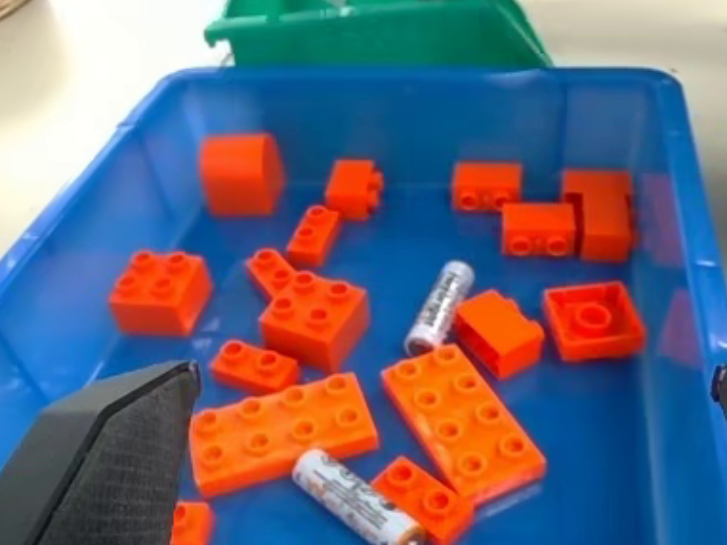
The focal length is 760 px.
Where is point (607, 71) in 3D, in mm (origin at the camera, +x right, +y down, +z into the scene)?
(103, -85, 323)

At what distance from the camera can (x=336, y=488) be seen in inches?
8.96

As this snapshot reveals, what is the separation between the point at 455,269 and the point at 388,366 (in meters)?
0.048

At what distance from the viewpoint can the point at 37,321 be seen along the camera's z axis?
0.259m

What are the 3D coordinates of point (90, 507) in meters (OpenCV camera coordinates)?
(-0.025, 0.022, 0.068)

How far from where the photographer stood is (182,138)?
357 mm

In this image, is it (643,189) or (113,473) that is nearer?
(113,473)

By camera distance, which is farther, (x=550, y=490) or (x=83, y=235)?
(x=83, y=235)

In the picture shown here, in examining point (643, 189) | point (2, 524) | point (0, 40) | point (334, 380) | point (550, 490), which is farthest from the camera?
point (0, 40)

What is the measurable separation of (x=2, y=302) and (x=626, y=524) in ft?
0.672

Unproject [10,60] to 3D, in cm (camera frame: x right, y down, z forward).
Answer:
(-25.4, -15.3, 56.2)

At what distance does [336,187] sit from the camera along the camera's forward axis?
0.346 meters

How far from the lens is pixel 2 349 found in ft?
0.794

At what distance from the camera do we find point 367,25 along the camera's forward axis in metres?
0.348

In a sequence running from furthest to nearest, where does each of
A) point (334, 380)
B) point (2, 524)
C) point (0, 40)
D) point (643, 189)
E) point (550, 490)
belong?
1. point (0, 40)
2. point (643, 189)
3. point (334, 380)
4. point (550, 490)
5. point (2, 524)

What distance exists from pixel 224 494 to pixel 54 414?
17.6 centimetres

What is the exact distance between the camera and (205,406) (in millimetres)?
273

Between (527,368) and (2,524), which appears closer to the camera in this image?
(2,524)

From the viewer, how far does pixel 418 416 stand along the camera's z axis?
24.8 cm

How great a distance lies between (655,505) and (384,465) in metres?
0.085

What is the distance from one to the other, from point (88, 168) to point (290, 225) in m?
0.093

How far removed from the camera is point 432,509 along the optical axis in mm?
217

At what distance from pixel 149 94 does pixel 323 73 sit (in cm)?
7.8
